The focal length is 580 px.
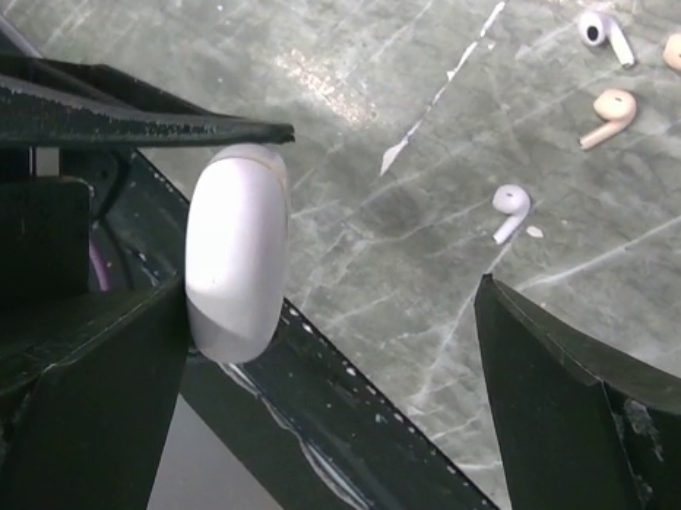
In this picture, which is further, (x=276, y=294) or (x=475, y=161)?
(x=475, y=161)

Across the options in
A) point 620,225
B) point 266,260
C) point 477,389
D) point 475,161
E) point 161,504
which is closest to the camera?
point 266,260

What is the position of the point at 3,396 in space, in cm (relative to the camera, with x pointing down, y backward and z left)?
(1.8, -7.5, 4.3)

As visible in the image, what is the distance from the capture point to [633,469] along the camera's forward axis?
0.066 m

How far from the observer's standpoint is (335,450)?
370 mm

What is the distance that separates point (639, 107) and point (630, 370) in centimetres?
21.5

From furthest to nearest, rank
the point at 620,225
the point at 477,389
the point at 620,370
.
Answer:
the point at 477,389 → the point at 620,225 → the point at 620,370

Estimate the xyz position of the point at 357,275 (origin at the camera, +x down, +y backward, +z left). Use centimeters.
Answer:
(1.2, -34.3, -1.0)

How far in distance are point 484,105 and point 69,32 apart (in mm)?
314

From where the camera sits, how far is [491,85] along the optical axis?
0.287 metres

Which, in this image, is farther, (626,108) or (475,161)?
(475,161)

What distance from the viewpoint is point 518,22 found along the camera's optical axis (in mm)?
275

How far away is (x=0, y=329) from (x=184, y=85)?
256mm

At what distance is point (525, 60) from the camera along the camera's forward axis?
277 mm

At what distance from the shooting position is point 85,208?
19.7 cm

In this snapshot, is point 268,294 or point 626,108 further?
point 626,108

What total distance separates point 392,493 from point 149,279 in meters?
0.219

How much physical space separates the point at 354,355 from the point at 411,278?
6.3cm

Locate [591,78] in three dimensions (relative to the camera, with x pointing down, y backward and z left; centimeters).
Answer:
(-8.4, -26.5, -11.9)

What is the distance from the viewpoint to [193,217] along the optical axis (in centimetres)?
13.4

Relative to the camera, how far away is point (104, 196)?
0.414 meters

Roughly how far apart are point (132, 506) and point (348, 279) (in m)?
0.239

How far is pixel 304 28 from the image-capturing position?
0.328m
